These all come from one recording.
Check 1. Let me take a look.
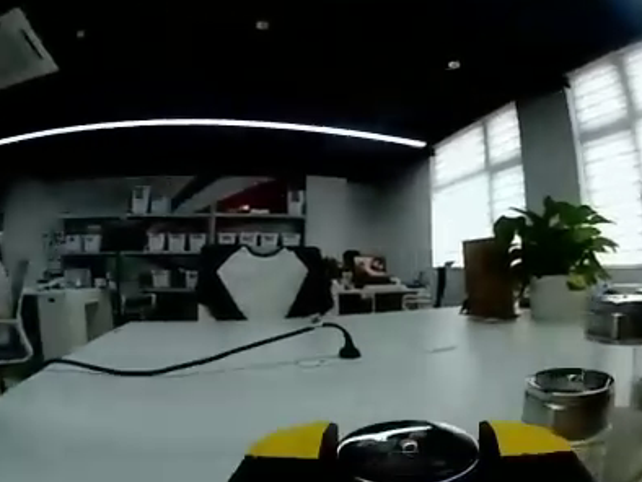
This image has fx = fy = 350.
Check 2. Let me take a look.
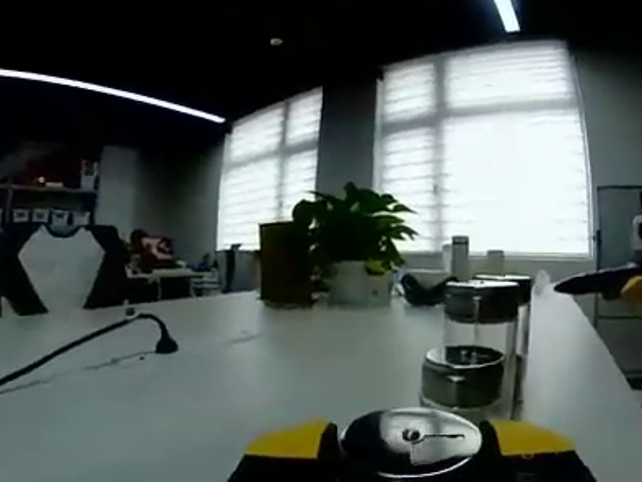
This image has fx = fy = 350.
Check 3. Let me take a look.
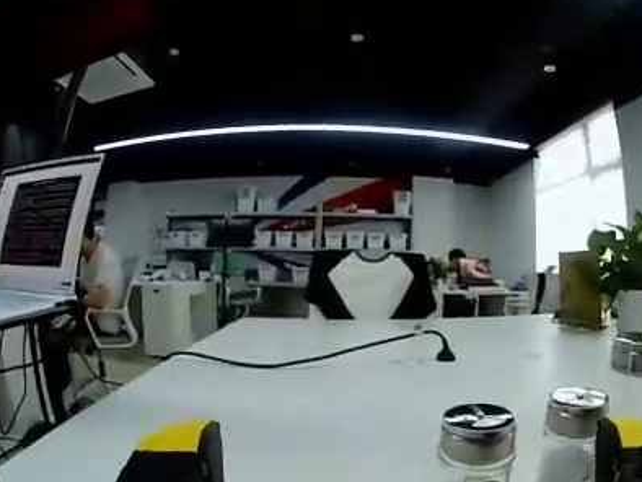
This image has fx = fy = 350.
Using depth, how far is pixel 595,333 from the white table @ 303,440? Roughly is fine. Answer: 0.9 metres.
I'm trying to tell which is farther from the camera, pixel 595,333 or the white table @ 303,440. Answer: Pixel 595,333.
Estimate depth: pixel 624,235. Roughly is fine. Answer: 0.7 metres.
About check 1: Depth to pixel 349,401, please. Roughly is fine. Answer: 0.3 metres.
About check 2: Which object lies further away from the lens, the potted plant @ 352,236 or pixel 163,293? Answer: Pixel 163,293.
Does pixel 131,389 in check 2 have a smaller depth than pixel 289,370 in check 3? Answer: Yes.
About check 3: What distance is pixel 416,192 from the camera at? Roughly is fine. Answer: 5.4 metres.
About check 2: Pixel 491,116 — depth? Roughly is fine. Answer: 2.3 metres.
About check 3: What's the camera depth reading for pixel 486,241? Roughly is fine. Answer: 5.3 metres.
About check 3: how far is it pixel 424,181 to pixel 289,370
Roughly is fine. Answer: 5.3 metres.
